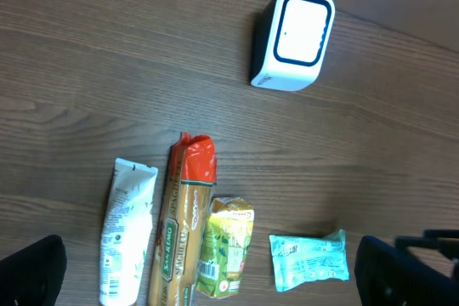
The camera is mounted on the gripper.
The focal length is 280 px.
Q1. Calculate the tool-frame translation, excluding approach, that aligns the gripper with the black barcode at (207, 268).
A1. Right: 0.002 meters / down: 0.233 meters.

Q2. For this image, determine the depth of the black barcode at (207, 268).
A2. 0.376 meters.

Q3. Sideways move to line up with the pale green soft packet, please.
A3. Right: 0.165 meters.

